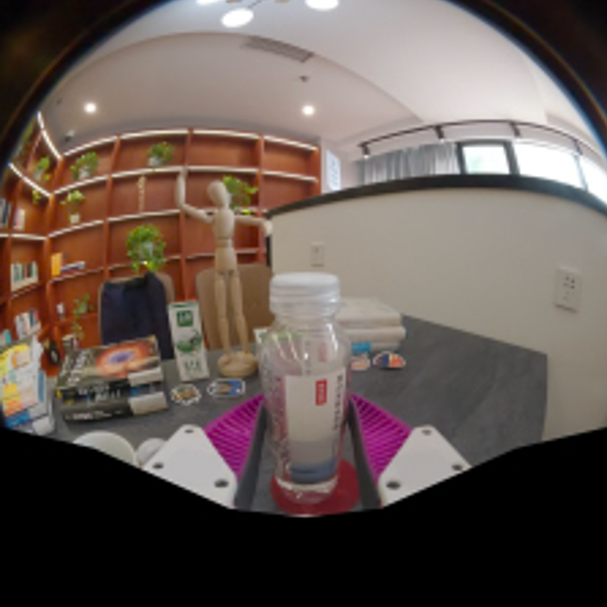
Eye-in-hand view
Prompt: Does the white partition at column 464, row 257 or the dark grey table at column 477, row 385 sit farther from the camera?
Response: The white partition.

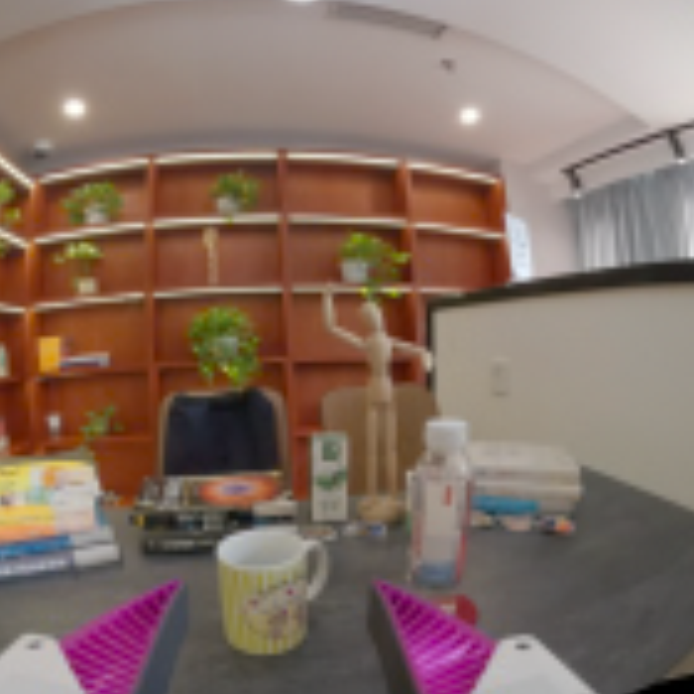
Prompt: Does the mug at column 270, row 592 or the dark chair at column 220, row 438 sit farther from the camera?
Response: The dark chair.

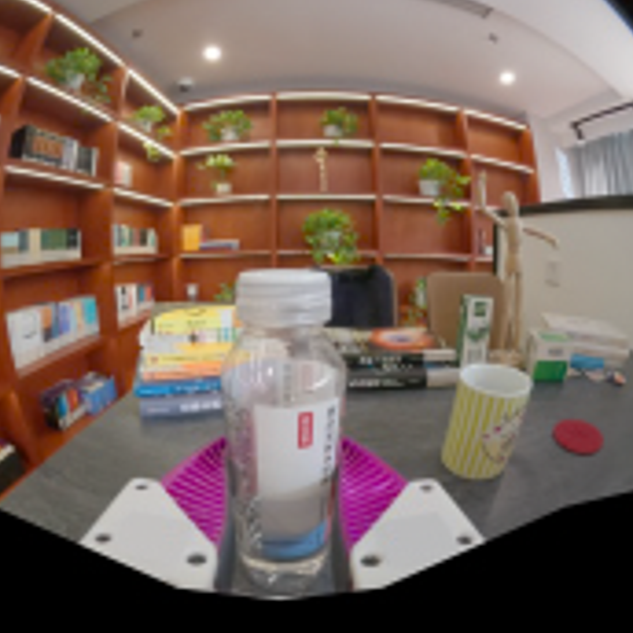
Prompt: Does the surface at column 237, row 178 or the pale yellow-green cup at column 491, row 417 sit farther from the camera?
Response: The surface at column 237, row 178.

